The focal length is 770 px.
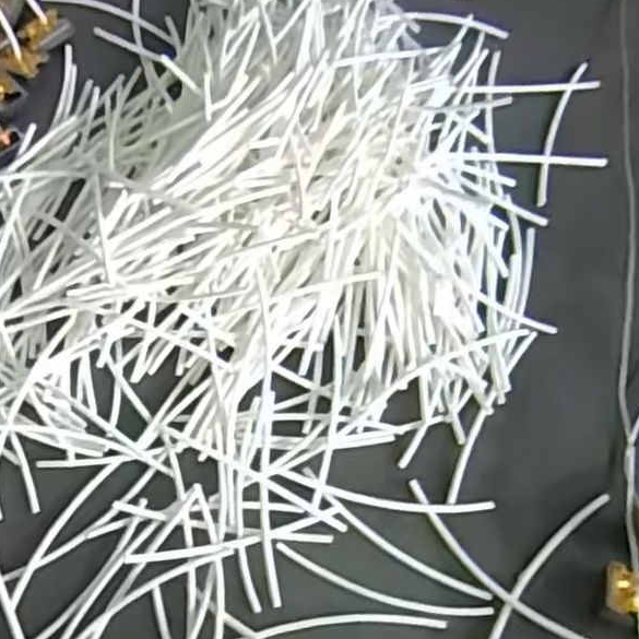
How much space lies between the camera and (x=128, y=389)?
1.545ft

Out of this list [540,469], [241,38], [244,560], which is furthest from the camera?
[241,38]

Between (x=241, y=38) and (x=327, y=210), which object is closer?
(x=327, y=210)

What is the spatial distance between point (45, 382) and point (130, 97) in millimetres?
232

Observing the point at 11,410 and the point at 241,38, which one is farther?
the point at 241,38

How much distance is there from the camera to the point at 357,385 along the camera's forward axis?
0.474 meters

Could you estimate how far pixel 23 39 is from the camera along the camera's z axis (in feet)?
1.887

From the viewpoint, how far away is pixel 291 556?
0.439 m

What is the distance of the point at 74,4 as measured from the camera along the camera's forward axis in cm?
60.5

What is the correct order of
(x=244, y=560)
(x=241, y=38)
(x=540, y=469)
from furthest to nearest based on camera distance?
1. (x=241, y=38)
2. (x=540, y=469)
3. (x=244, y=560)

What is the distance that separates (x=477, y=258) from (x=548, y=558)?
7.74 inches

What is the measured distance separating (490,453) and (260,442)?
14.0cm

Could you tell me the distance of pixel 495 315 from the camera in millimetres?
509

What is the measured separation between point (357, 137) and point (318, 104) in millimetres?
35

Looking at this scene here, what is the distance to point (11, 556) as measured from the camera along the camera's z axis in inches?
16.80

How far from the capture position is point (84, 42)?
0.586m

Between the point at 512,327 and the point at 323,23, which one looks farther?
the point at 323,23

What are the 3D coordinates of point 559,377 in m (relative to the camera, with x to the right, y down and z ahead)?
(0.150, 0.038, 0.503)

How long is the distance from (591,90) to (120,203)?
354mm

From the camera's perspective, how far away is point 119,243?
0.478 m

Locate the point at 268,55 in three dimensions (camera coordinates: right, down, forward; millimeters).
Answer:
(-37, -181, 547)

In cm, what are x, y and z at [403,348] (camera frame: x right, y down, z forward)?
(5.2, 1.9, 48.6)

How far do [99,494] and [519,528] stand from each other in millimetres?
251
